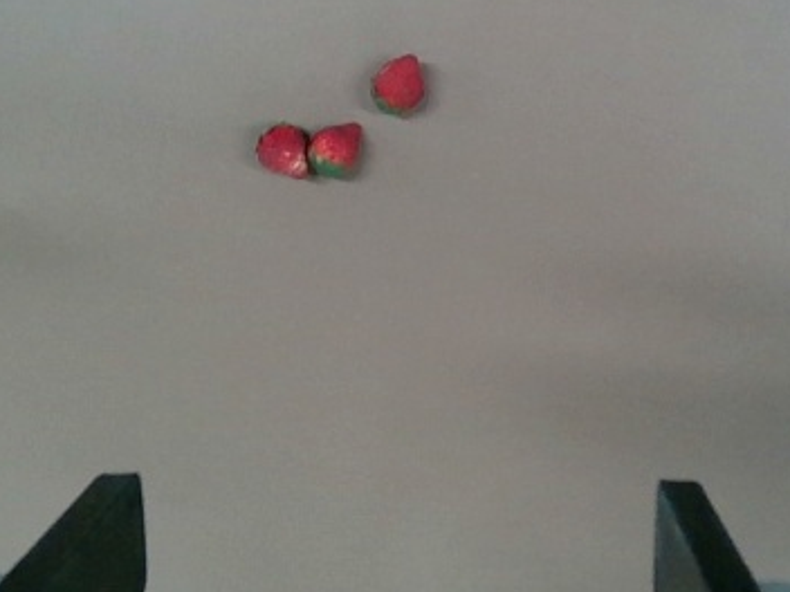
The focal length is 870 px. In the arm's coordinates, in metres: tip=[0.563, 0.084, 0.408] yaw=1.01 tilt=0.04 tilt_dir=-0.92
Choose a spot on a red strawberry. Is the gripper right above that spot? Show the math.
Red strawberry: at (398, 88)
Where the gripper would land: (451, 181)
Gap right in the picture ≈ -0.031 m
Gap up in the picture ≈ 0.061 m
Picture right, in the arm's axes = (cos(yaw), sin(yaw)) = (cos(1.01), sin(1.01)) = (0.532, 0.847)
Picture up, in the arm's axes = (-sin(yaw), cos(yaw)) = (-0.847, 0.532)
Move = gap right * picture right + gap up * picture up = -0.031 * (0.532, 0.847) + 0.061 * (-0.847, 0.532) = (-0.068, 0.006) m
Target = tip + move = (0.563, 0.084) + (-0.068, 0.006) = (0.495, 0.090) m
Length of the move = sqrt((-0.068)^2 + 0.006^2) = 0.068 m
Lined up (within 0.02 m)? 0.068 >= 0.02, so no
